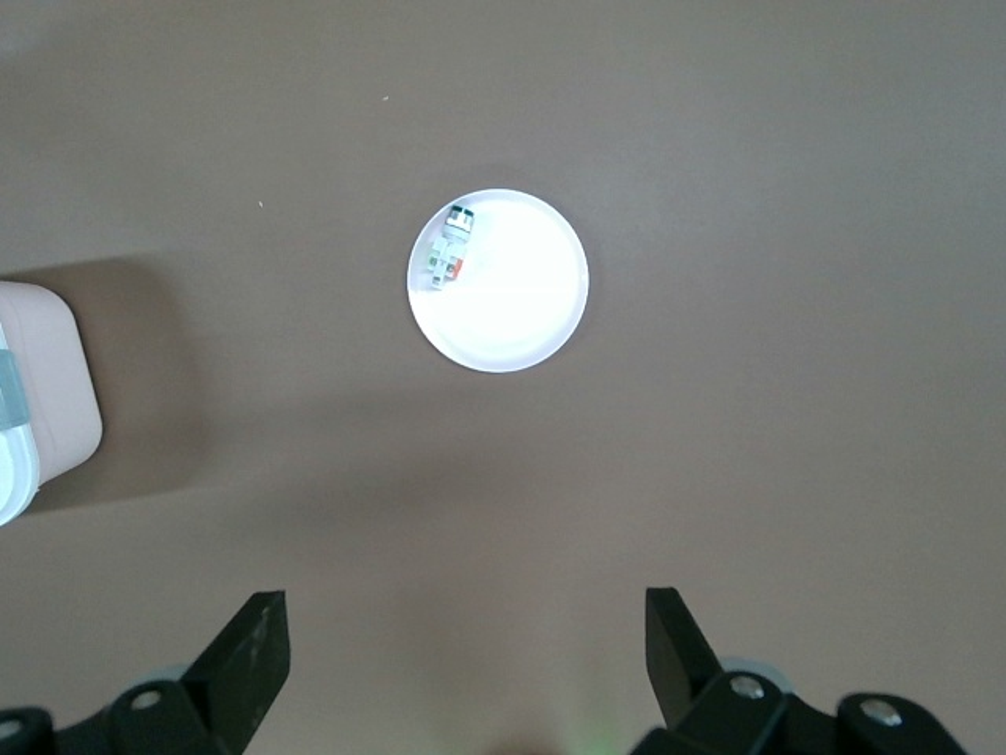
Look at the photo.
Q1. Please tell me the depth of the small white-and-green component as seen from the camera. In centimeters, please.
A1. 60 cm.

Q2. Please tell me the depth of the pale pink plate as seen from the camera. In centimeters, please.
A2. 63 cm.

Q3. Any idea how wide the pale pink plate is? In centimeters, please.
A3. 18 cm.

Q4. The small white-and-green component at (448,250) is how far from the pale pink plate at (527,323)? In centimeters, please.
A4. 11 cm.

